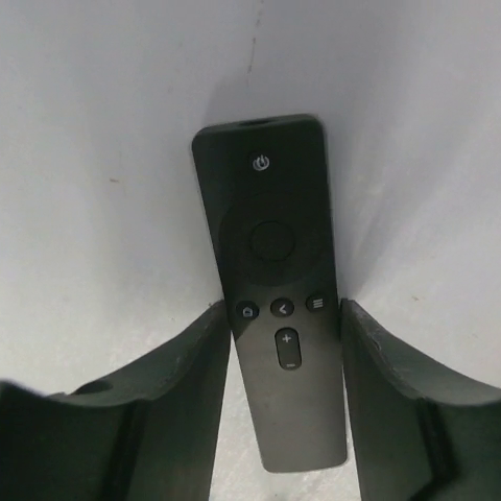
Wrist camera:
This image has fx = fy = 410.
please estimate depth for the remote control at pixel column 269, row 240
about 5.0 inches
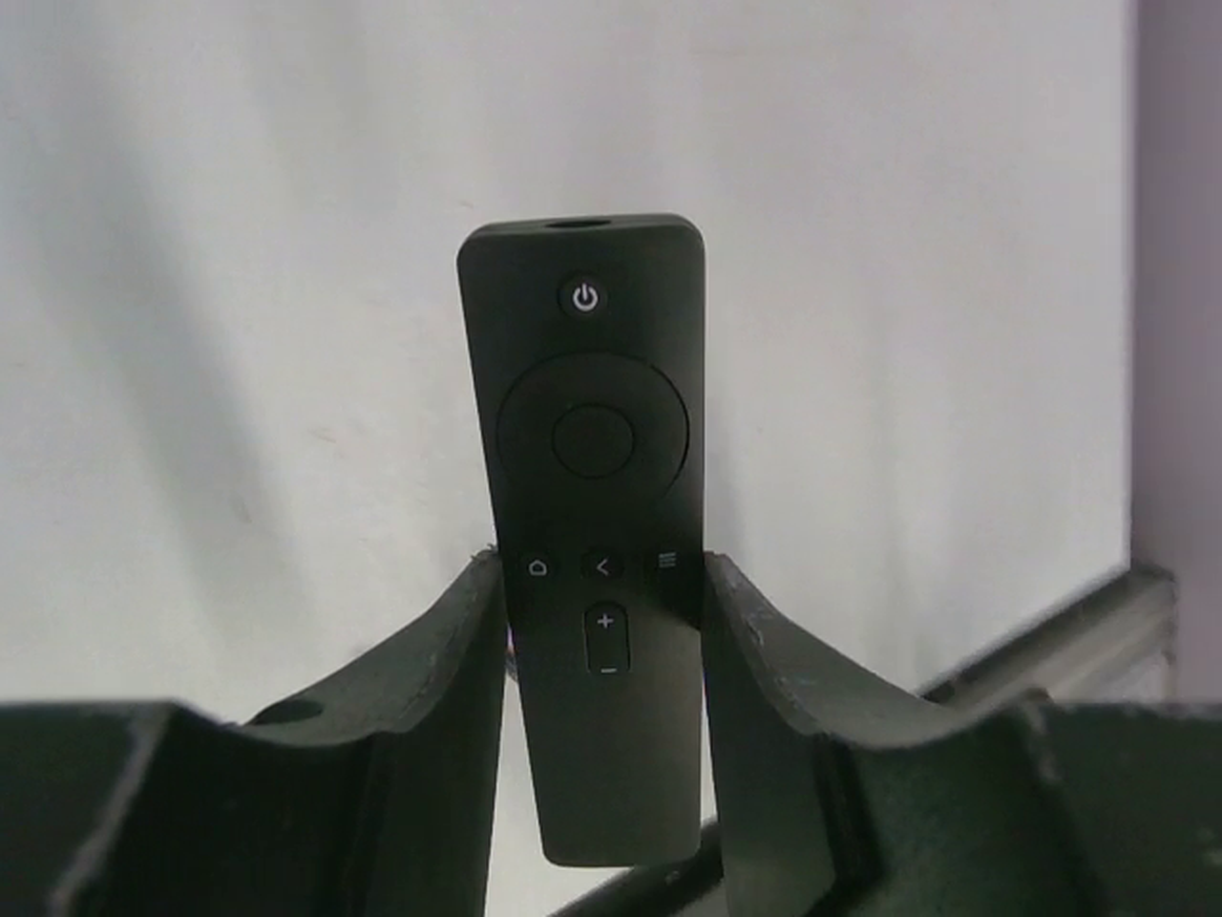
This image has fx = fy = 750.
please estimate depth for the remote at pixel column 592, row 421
about 4.9 inches
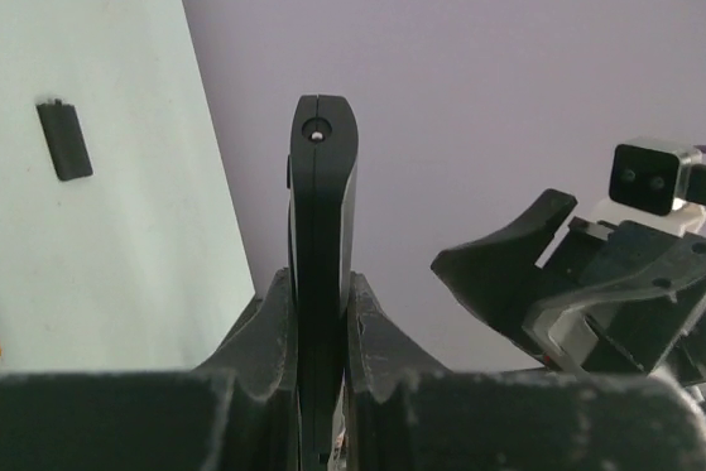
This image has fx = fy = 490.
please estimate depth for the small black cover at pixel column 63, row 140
about 14.2 inches
